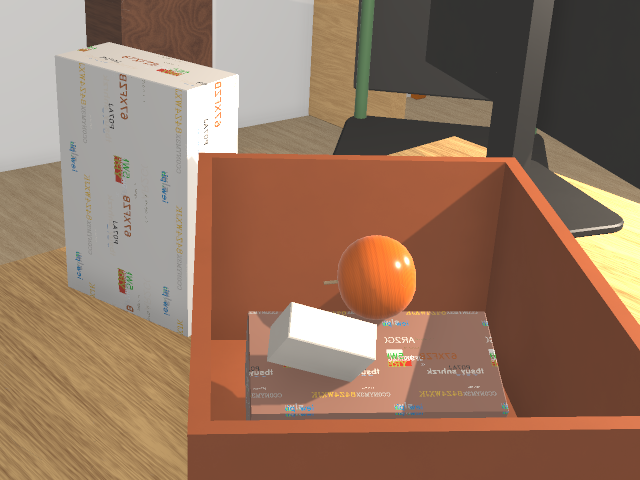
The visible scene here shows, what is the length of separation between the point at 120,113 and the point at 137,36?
1501mm

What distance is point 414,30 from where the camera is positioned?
2233 mm

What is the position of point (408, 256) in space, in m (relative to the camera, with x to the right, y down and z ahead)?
(0.062, 0.012, 0.724)

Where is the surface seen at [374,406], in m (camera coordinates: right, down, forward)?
(0.037, 0.112, 0.692)

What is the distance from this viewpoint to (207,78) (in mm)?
835

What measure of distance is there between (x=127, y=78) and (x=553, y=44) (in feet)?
1.62

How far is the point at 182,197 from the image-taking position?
2.764ft

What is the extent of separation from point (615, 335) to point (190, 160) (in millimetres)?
374

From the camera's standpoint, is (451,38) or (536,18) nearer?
(536,18)

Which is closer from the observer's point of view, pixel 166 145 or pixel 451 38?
pixel 166 145

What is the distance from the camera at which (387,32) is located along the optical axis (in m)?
2.24

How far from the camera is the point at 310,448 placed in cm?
49.4

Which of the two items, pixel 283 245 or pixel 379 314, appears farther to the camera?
pixel 283 245

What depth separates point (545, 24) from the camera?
43.24 inches

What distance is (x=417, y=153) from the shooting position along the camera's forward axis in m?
1.35

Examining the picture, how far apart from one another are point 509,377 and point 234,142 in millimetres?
299

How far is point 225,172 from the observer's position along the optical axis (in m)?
0.82
